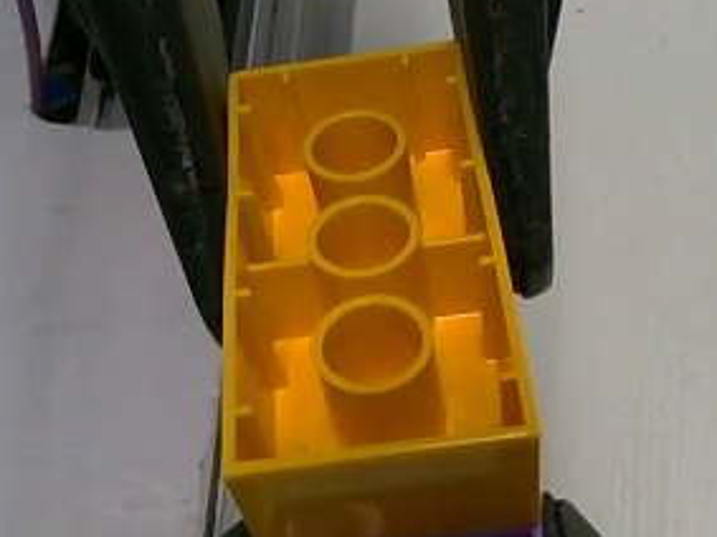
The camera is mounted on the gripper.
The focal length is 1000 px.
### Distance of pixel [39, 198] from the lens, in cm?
48.3 cm

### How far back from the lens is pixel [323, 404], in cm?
11.8 cm

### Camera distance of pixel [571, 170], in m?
0.382 m

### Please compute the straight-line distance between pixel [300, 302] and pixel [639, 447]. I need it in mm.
235 mm

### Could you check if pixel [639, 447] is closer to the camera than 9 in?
no

